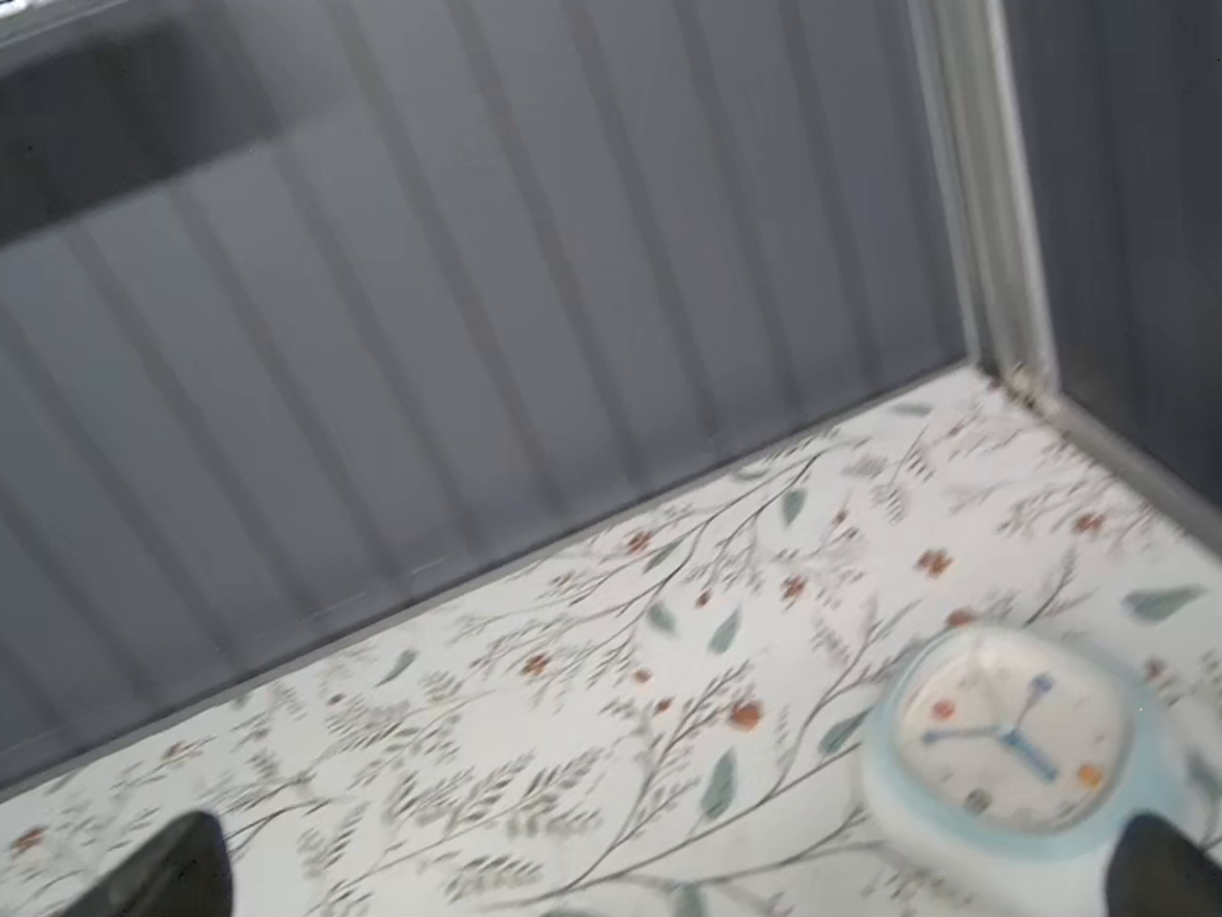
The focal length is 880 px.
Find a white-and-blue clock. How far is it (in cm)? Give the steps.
Position in the image: (1018, 756)
Edges: (960, 885), (1099, 656)
Apparent size = √((1099 − 960)² + (885 − 656)²) = 268 px
Physical size ≈ 9.0 cm
Depth = focal length × physical size / apparent size = 880 × 9.0 / 268 = 29.6 cm
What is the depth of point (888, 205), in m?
0.551
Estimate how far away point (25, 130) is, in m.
0.440
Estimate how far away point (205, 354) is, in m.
0.498
